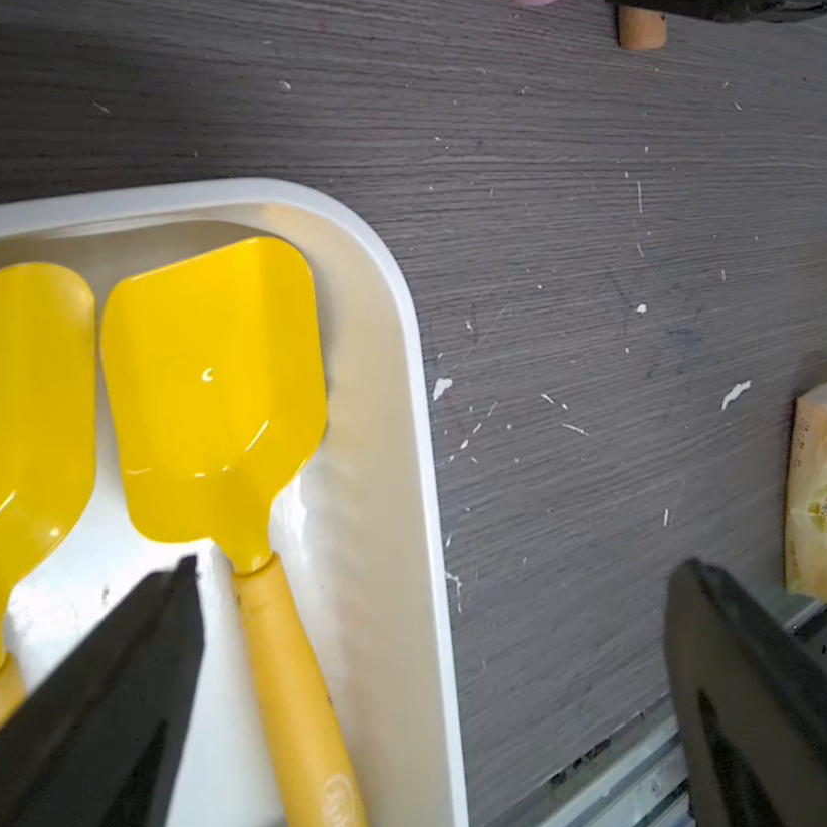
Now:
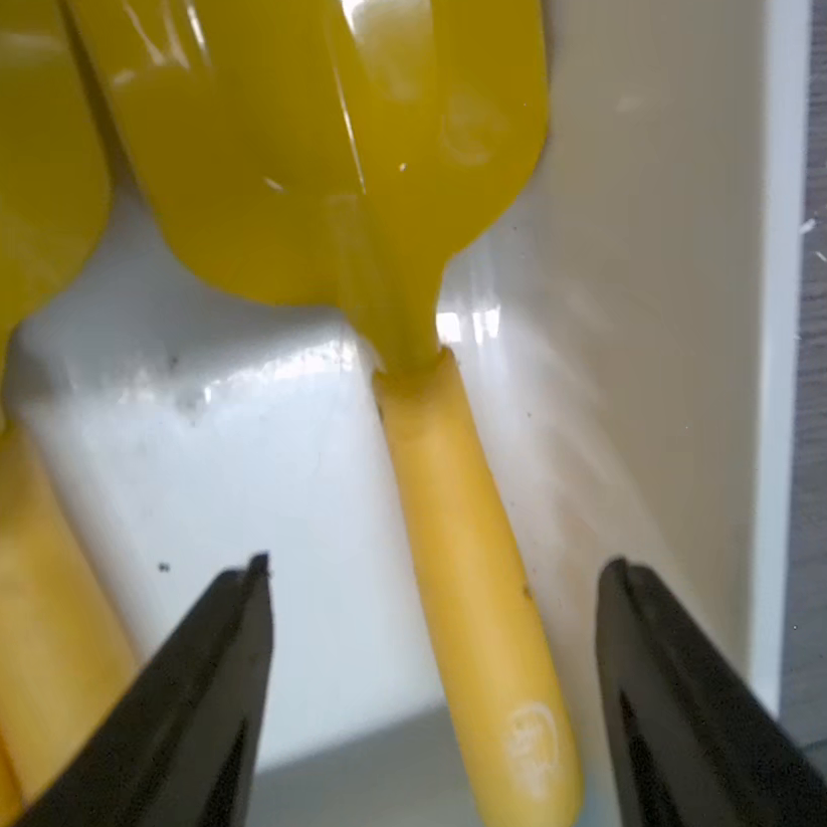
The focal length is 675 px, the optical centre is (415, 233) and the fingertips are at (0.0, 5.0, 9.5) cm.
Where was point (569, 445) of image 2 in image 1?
[348, 602]
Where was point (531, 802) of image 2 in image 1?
out of view
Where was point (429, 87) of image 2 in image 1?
[263, 417]
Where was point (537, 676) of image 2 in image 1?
[337, 758]
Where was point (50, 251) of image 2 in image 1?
[48, 532]
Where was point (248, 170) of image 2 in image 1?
[170, 467]
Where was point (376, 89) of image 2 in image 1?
[238, 422]
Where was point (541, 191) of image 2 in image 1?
[323, 454]
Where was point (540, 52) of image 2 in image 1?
[323, 390]
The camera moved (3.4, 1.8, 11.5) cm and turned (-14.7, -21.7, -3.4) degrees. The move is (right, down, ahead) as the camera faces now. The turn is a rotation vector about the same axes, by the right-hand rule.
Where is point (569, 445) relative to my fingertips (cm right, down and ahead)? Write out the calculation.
In image 1: (348, 602)
Lens distortion: small, but non-square pixels can throw off triangulation
Depth: about 13.9 cm
Right of the camera: about 3.2 cm
Down from the camera: about 4.1 cm
From the fingertips = (right, down, depth) - fingertips = (3.2, 4.1, 13.9) - (0.0, 5.0, 9.5) = (3.2, -0.9, 4.4) cm
Between the fingers? no
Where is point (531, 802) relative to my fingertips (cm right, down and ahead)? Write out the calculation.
In image 1: out of view, so can't triangulate
Depth: about 13.5 cm
Right of the camera: about 2.3 cm
Down from the camera: about 10.7 cm
From the fingertips = (right, down, depth) - fingertips = (2.3, 10.7, 13.5) - (0.0, 5.0, 9.5) = (2.3, 5.7, 4.0) cm
Between the fingers? no
